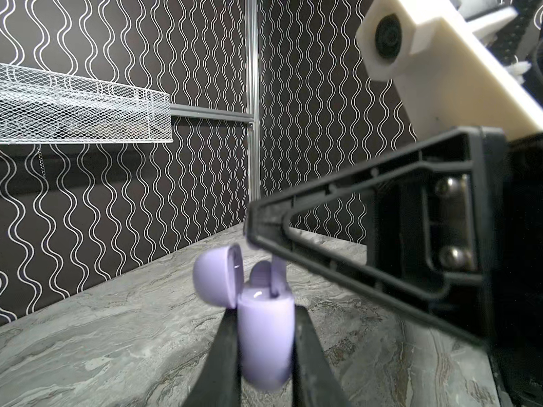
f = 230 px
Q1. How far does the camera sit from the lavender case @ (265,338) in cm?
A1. 7.4

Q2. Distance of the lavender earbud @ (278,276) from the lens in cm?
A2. 8.8

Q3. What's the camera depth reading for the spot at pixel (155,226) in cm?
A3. 67.8

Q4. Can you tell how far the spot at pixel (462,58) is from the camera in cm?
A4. 8.8

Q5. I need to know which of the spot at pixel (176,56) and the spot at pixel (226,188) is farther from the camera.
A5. spot at pixel (226,188)

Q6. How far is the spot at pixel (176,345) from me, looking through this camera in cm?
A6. 38.3

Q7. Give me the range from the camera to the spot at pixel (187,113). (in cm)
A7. 68.9

